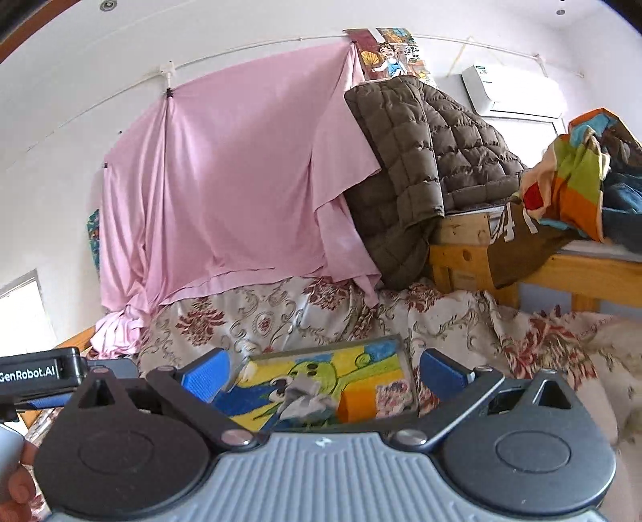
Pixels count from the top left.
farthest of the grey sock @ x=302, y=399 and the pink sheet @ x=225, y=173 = pink sheet
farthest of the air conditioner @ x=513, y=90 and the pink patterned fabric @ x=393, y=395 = air conditioner
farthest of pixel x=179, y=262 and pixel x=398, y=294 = pixel x=179, y=262
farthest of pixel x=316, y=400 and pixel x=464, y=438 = pixel x=316, y=400
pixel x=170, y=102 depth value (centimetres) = 106.0
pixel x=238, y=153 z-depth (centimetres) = 110.5
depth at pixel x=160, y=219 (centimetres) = 105.7
